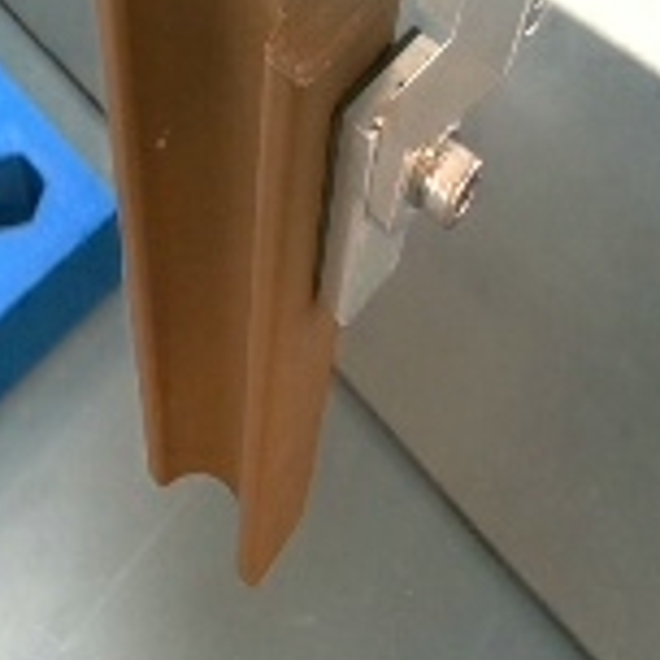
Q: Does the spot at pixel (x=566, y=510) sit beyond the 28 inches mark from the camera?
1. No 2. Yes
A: 1. No
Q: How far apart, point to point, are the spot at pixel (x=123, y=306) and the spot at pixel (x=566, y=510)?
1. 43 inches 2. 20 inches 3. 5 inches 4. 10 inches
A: 4. 10 inches
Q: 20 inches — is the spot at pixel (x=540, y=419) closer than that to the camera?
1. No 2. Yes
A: 2. Yes
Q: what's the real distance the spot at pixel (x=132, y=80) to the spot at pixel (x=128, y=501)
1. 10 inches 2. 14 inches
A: 1. 10 inches
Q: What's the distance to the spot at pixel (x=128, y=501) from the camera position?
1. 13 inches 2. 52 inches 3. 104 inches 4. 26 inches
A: 1. 13 inches
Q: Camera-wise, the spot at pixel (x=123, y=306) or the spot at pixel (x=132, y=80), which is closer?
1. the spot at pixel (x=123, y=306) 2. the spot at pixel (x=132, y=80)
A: 2. the spot at pixel (x=132, y=80)
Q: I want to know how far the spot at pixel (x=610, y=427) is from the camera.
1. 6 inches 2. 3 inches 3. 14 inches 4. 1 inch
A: 3. 14 inches
